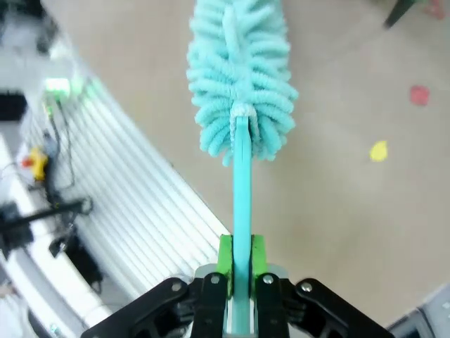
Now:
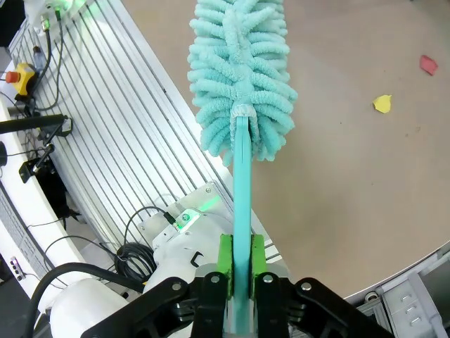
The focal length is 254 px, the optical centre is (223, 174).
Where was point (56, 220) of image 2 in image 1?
[90, 290]
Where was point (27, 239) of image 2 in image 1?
[64, 307]
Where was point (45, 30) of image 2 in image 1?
[48, 116]
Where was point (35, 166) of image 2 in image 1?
[63, 243]
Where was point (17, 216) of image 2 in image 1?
[53, 289]
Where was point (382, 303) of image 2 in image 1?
[423, 316]
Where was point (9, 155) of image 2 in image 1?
[37, 235]
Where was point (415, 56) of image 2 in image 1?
[404, 90]
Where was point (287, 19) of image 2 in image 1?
hidden
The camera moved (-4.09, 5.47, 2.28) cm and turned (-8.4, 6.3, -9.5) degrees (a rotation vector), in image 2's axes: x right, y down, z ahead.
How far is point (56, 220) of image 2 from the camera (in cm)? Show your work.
Match in image 1: (90, 290)
Lens distortion: too large to triangulate
Depth ~ 57.9 cm
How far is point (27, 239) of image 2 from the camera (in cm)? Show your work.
Match in image 1: (64, 307)
Lens distortion: too large to triangulate
Depth ~ 62.7 cm
